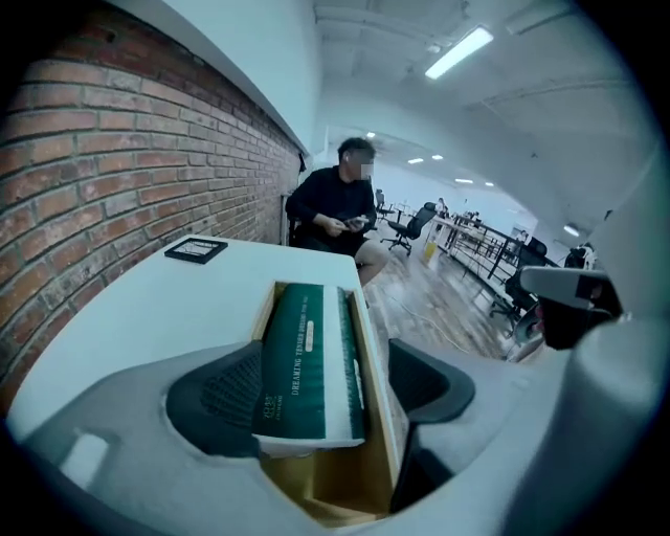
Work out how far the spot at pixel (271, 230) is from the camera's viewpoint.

Estimated at 165.7 cm.

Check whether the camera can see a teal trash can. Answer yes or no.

No.

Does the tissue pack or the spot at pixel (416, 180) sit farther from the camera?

Looks like the spot at pixel (416, 180).

